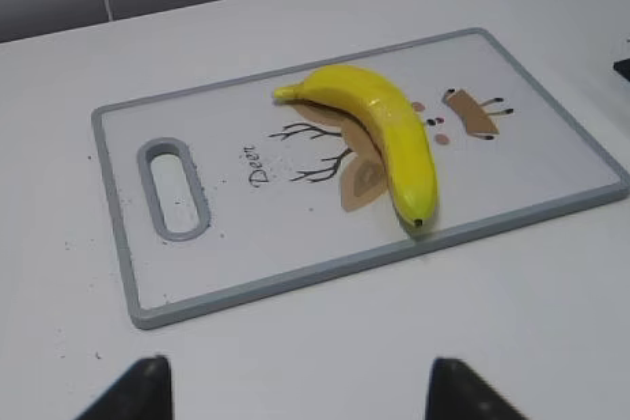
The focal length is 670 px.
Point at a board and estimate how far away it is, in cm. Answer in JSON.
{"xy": [274, 210], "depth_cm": 47.2}
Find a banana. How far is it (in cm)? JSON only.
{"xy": [356, 90], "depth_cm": 51.5}
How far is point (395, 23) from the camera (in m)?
0.640
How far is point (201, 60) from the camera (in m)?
0.609
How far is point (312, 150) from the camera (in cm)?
51.3
